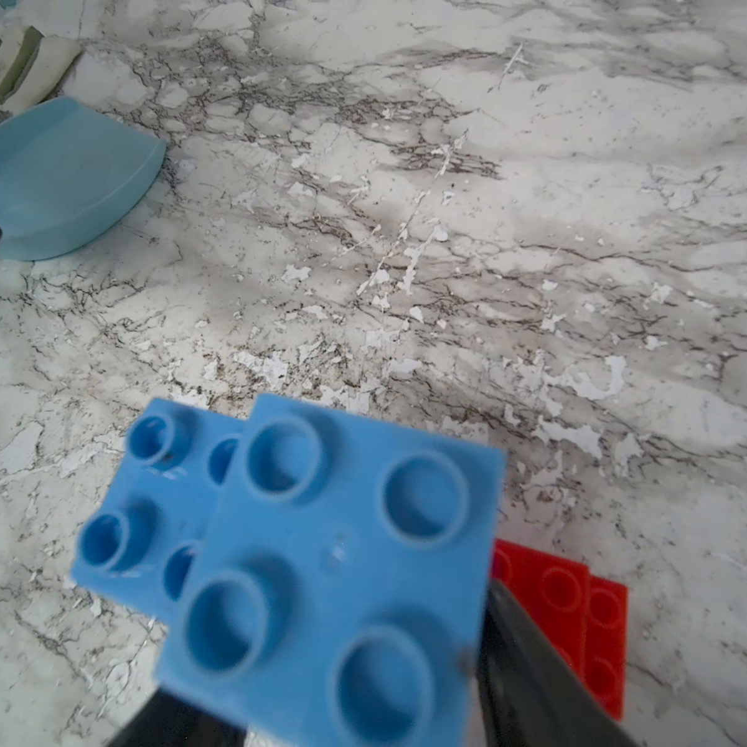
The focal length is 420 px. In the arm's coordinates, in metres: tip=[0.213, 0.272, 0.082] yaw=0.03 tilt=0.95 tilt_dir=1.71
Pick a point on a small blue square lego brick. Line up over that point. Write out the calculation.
Small blue square lego brick: pixel (138, 540)
Where the gripper would land: (358, 610)
Error right in the image ≈ -0.027 m
Error up in the image ≈ 0.010 m
Image right, in the arm's axes = (cos(yaw), sin(yaw)) = (cos(0.03), sin(0.03)) = (1.000, 0.030)
Image up, in the arm's axes = (-sin(yaw), cos(yaw)) = (-0.030, 1.000)
Move = error right × image right + error up × image up = -0.027 × (1.000, 0.030) + 0.010 × (-0.030, 1.000) = (-0.027, 0.009) m
New position = tip + move = (0.213, 0.272) + (-0.027, 0.009) = (0.186, 0.281) m
Length of the move = √((-0.027)² + 0.009²) = 0.028 m
Already lined up (within 0.02 m)? 0.028 ≥ 0.02, so no
